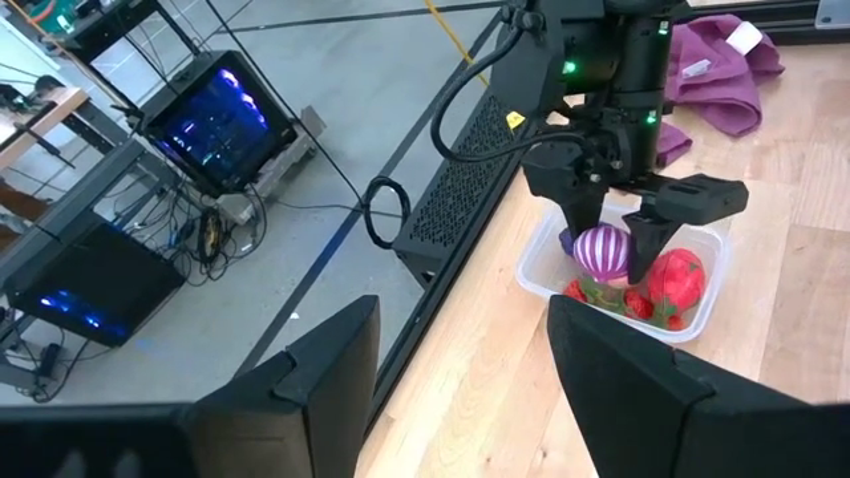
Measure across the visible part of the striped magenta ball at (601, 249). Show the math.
True size ≈ 5.1 cm
Endpoints: (601, 225), (601, 282)
Apparent size = 282 − 225 = 57 px
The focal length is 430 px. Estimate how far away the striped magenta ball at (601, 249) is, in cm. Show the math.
Depth = focal length × true size / apparent size = 430 × 5.1 / 57 = 38.5 cm
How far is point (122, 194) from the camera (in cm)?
253.0
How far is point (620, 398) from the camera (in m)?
0.075
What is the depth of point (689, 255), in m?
0.392
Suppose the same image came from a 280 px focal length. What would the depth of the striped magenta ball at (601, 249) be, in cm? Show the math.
Depth = focal length × true size / apparent size = 280 × 5.1 / 57 = 25.1 cm
